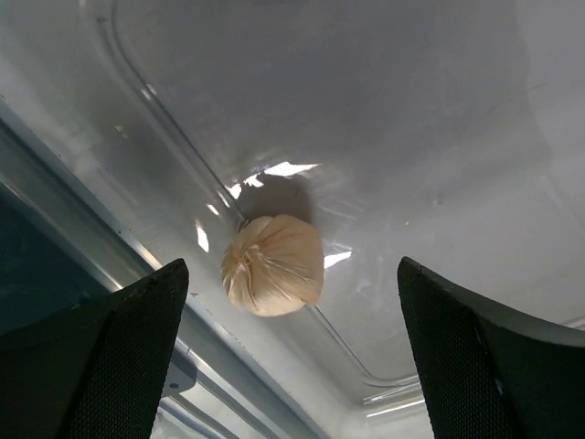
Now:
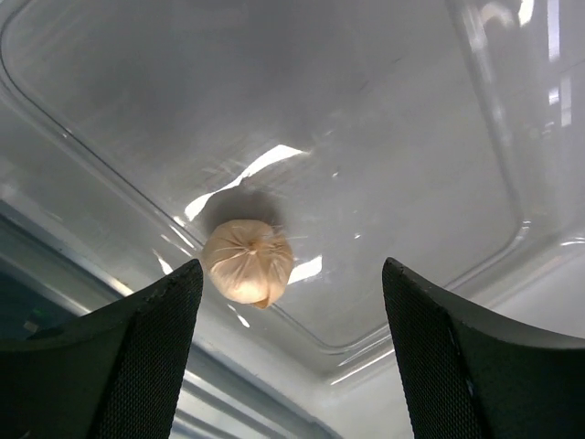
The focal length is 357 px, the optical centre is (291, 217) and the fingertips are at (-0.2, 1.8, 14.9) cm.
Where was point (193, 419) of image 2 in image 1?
[211, 420]
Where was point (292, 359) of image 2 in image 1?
[331, 383]
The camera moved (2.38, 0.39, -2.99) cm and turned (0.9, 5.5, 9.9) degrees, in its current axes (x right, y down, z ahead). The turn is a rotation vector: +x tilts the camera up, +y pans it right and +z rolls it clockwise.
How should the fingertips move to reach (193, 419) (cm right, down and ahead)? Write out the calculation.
In image 1: (211, 420)
Lens distortion: small
With the camera's turn undone = (211, 420) rotated by (-0.9, -5.5, -9.9) degrees = (212, 446)
Parallax in y = 446 - 419 = 27 px
Pixels from centre = 446 - 217 = 229 px
Depth = (focal length × move down - pixels from centre × move ahead) / parallax = (357 × 0.39 - 229 × (-2.99)) / 27 = (139.23 - (-684.71)) / 27 = 823.94 / 27 = 30.5 cm
Right of the camera ≈ -8.5 cm
Down from the camera ≈ 17.5 cm
From the fingertips = (right, down, depth) - fingertips = (-8.5, 17.5, 30.5) - (-0.2, 1.8, 14.9) = (-8.3, 15.7, 15.6) cm
Is that point where the fingertips would close? no
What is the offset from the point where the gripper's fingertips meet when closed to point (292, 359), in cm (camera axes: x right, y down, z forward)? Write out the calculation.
In image 1: (331, 383)
Lens distortion: small
With the camera's turn undone = (331, 383) rotated by (-0.9, -5.5, -9.9) degrees = (325, 382)
Parallax in x = 325 - 292 = 33 px
Pixels from centre = 325 - 291 = 34 px
Depth = (focal length × move right - pixels from centre × move ahead) / parallax = (357 × 2.38 - 34 × (-2.99)) / 33 = (849.66 - (-101.66)) / 33 = 951.32 / 33 = 28.8 cm
Right of the camera ≈ 0.0 cm
Down from the camera ≈ 11.6 cm
From the fingertips = (right, down, depth) - fingertips = (0.0, 11.6, 28.8) - (-0.2, 1.8, 14.9) = (0.2, 9.8, 13.9) cm
Is that point where the fingertips would close? no
